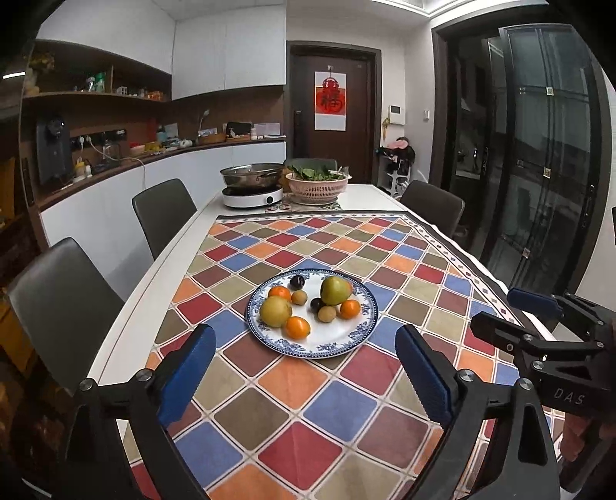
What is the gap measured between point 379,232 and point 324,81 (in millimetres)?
2175

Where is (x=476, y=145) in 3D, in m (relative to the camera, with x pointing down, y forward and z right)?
(-1.329, 1.946, 1.952)

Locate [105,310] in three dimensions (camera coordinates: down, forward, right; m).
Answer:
(0.170, 0.589, -0.690)

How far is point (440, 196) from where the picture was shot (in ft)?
2.68

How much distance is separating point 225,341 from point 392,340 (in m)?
0.26

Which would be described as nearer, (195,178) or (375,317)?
(375,317)

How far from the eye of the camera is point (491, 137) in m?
1.10

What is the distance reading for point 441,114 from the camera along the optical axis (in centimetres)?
146.7

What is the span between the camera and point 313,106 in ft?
6.80

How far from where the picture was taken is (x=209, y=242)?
2.078ft

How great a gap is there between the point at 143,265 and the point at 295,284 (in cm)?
114.3

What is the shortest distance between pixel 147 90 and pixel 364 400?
100.00 inches

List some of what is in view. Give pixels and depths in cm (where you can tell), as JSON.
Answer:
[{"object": "checkered tablecloth", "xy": [308, 404], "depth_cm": 25.2}, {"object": "white table", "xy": [370, 197], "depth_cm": 104.5}, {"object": "red-and-white hanging scroll", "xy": [330, 100], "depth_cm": 205.3}, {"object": "worktop", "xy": [127, 327], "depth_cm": 33.9}, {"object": "counter", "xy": [154, 155]}, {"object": "steel pot", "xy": [252, 172], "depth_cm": 79.8}]

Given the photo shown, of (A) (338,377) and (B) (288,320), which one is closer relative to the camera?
(A) (338,377)

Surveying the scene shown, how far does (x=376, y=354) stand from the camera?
0.32 m

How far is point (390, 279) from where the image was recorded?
481mm

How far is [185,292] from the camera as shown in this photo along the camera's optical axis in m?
0.44

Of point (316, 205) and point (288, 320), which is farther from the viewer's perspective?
point (316, 205)
